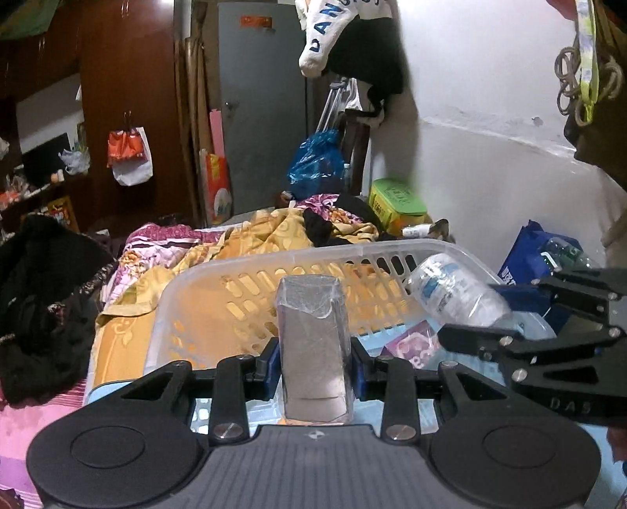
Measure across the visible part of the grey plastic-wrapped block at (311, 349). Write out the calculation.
True span ≈ 3.0 cm
Edges: (280, 351), (350, 347)
Span in pixels = √((350 − 280)² + (351 − 347)²) = 70 px
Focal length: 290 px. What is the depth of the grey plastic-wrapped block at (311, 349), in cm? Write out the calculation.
Depth = focal length × true span / span in pixels = 290 × 3.0 / 70 = 12.4 cm
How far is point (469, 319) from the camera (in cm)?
16.6
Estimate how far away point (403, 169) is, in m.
1.21
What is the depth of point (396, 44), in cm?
91.7
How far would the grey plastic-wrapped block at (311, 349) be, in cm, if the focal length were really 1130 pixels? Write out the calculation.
Depth = focal length × true span / span in pixels = 1130 × 3.0 / 70 = 48.4 cm
